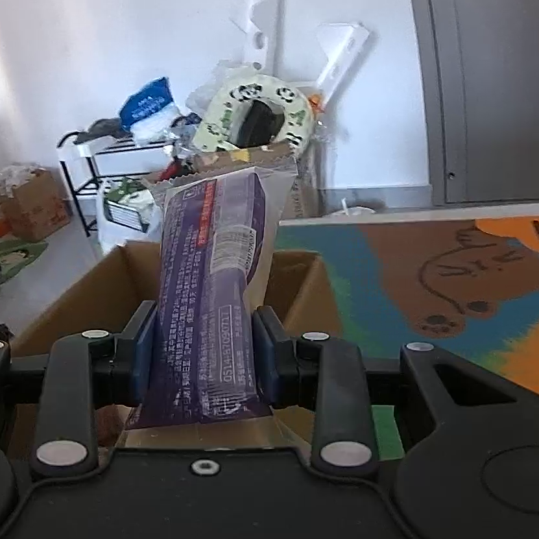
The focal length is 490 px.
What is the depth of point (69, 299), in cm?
31.3
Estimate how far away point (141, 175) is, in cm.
218.0
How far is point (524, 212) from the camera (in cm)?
44.1
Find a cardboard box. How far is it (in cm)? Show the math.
Position in the image: (34, 207)
Edges: (24, 182), (46, 236)
Apparent size = √((46 − 24)² + (236 − 182)²) = 58 px
Physical size ≈ 31.5 cm
Distance from the camera = focal length × physical size / apparent size = 490 × 31.5 / 58 = 266.1 cm
